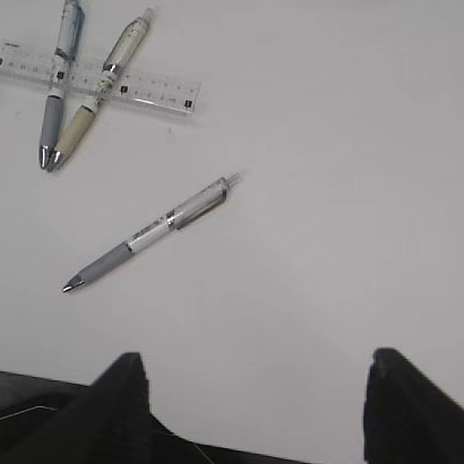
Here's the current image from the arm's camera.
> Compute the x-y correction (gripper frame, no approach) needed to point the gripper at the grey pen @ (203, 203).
Move 3.1 cm left and 6.1 cm down.
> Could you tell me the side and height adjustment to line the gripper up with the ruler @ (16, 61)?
Shift it 17.3 cm left and 2.8 cm up.
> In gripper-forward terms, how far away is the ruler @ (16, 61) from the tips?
Something like 35.1 cm.
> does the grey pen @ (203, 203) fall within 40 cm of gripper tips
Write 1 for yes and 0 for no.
1
